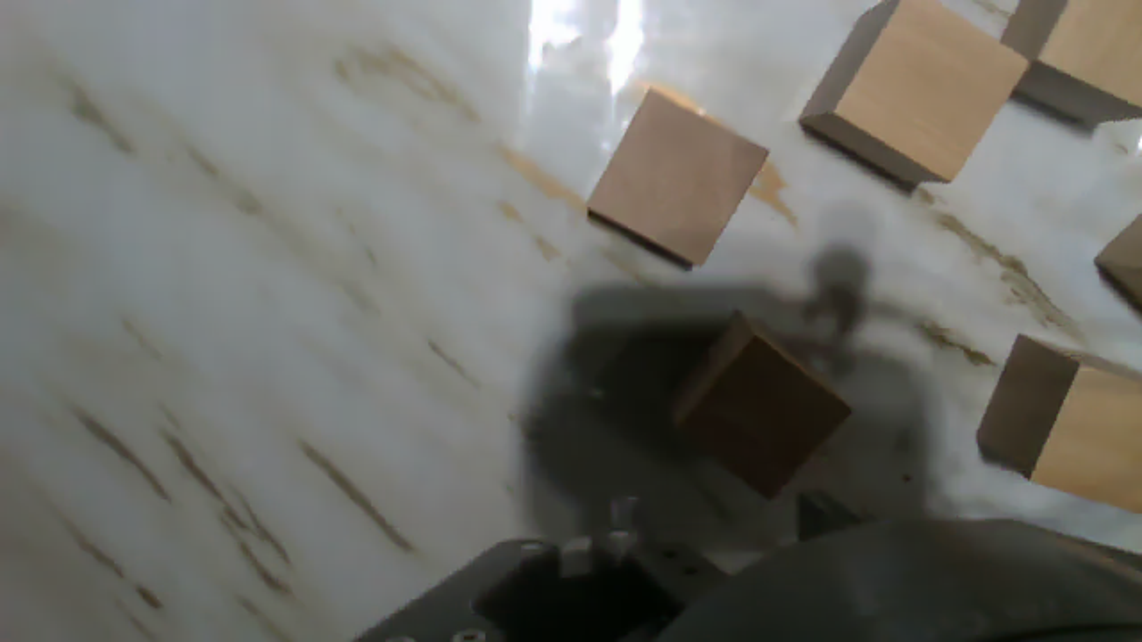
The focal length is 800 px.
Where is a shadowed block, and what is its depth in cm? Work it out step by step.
Pixel: (759, 411)
Edge pixels: (717, 455), (795, 360)
Size in the image = √((795 − 717)² + (455 − 360)²) = 123 px
Physical size ≈ 5.6 cm
Depth = focal length × physical size / size in the image = 800 × 5.6 / 123 = 36.4 cm
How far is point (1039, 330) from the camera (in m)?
0.416
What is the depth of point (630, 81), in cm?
39.8
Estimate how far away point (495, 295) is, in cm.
42.1
